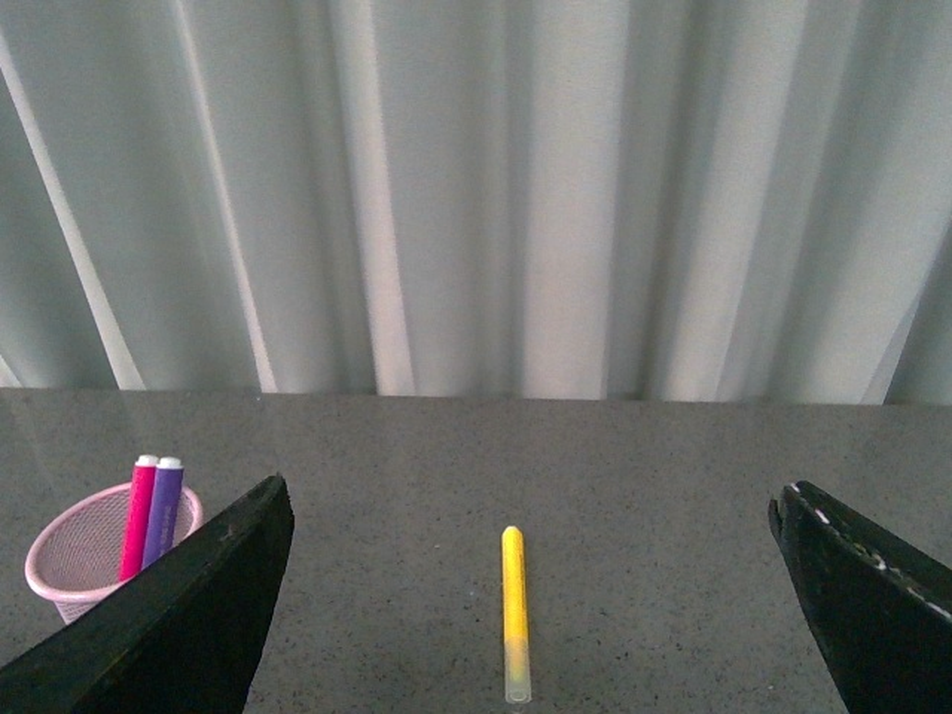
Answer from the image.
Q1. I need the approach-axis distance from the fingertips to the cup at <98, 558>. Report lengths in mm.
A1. Approximately 180 millimeters.

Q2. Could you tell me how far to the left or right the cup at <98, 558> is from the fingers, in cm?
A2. Roughly 24.4 centimeters to the left for the cup at <98, 558>.

